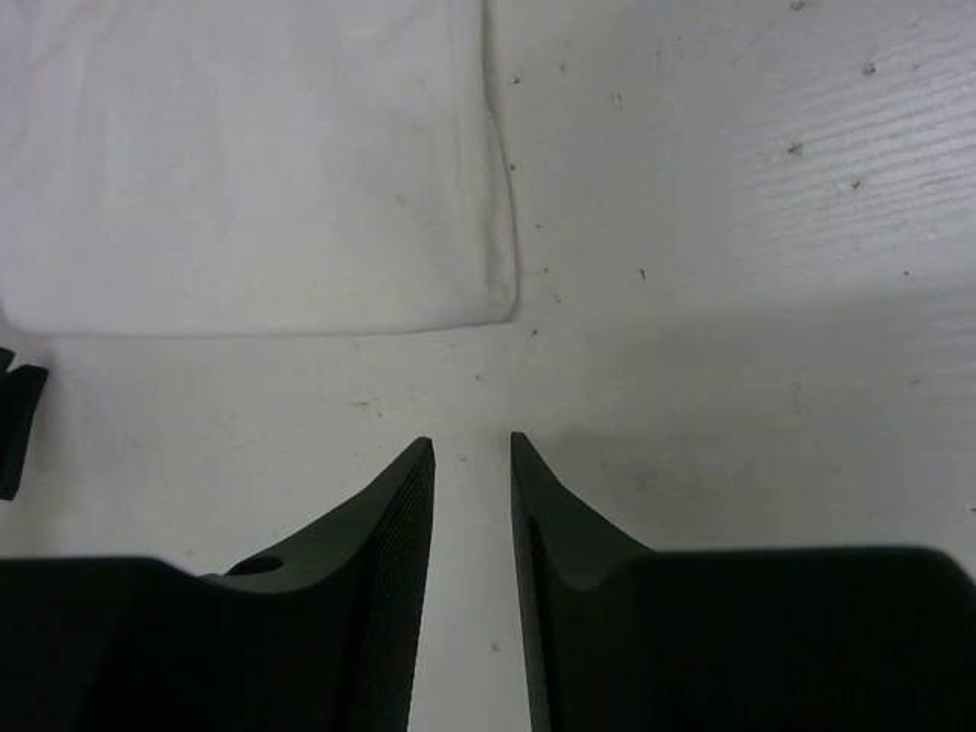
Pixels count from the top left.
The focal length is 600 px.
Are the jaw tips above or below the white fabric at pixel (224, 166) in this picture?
below
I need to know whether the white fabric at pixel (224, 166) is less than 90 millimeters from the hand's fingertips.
no
